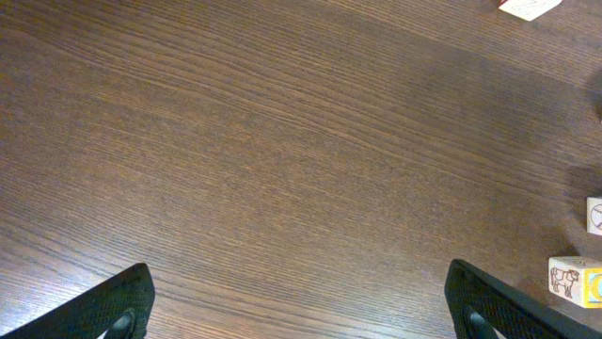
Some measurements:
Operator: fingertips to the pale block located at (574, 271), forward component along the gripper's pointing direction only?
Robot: 4.2 inches
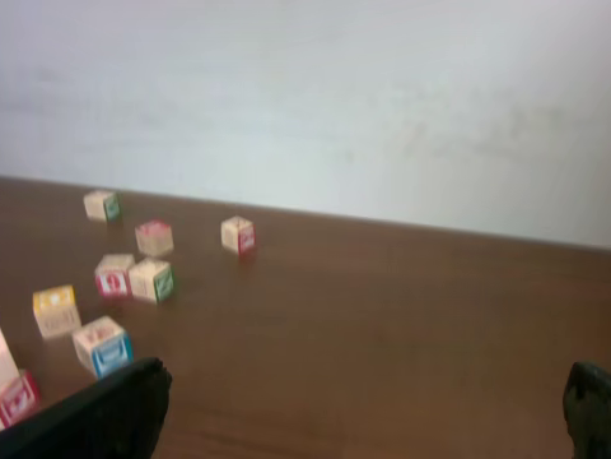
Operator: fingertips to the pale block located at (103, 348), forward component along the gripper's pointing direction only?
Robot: 7.4 inches
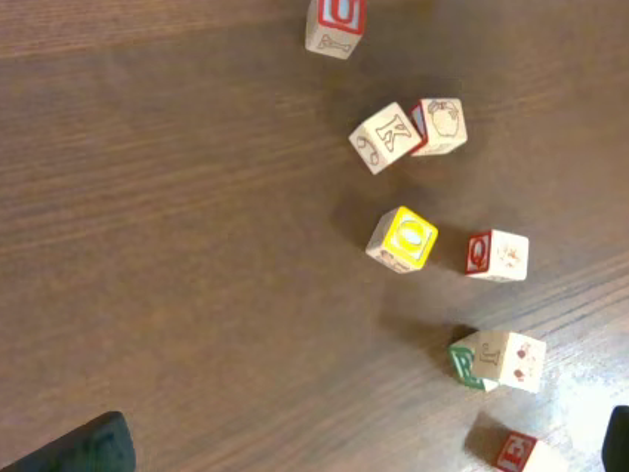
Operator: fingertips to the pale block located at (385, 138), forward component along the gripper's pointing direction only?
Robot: 9.3 inches
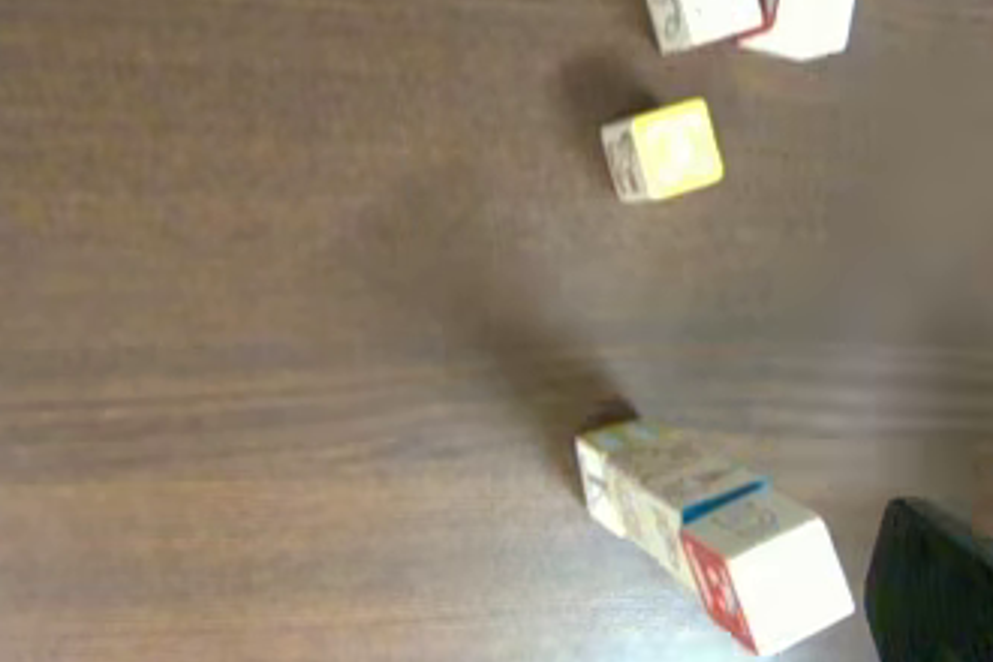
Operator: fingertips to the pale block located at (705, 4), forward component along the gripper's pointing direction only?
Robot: 11.4 inches
